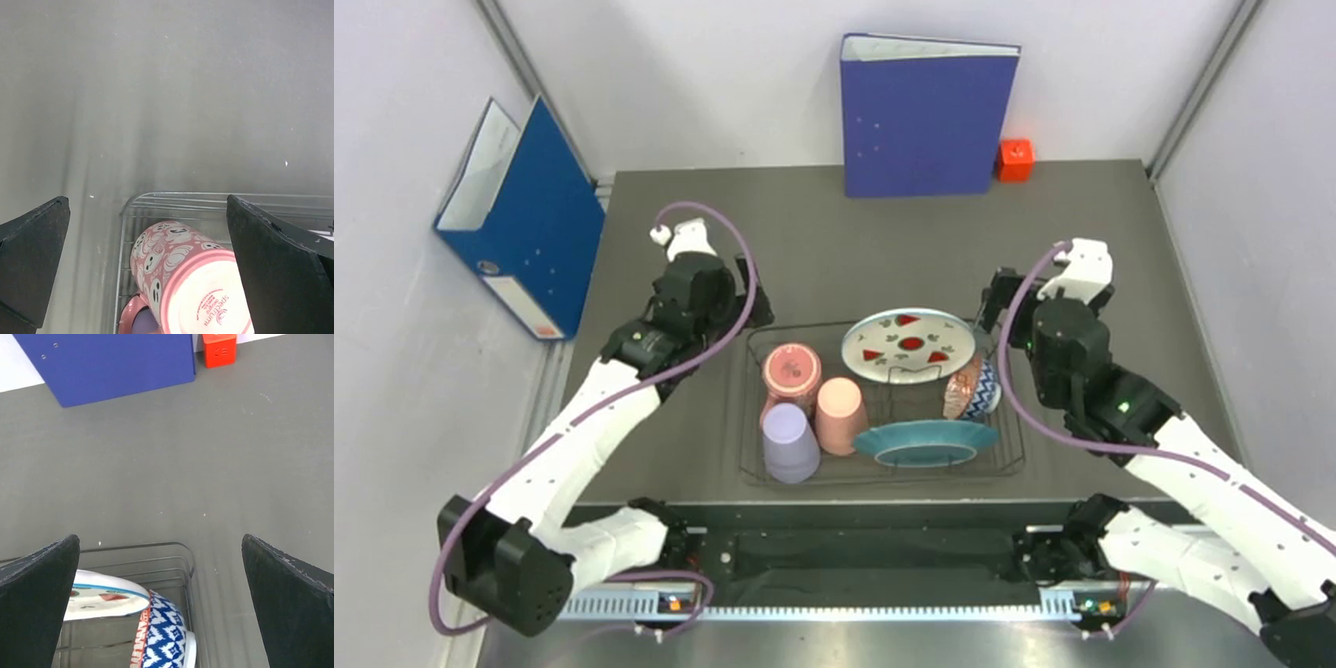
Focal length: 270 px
From the lens, the pink ghost-print cup located at (190,278) is about 19.7 cm away.
Relative to my fingers, the pink ghost-print cup located at (190,278) is on my right.
